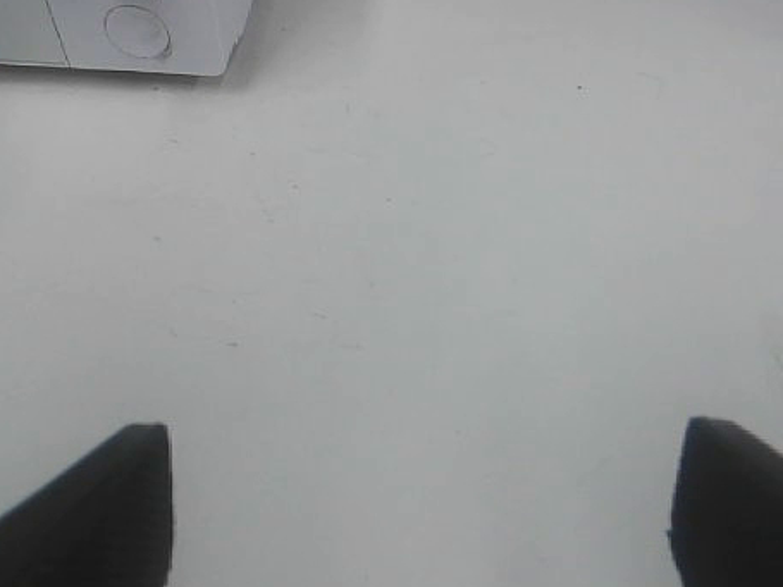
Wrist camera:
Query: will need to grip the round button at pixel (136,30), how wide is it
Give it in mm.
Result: 35 millimeters
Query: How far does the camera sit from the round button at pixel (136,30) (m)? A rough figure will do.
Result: 0.49 meters
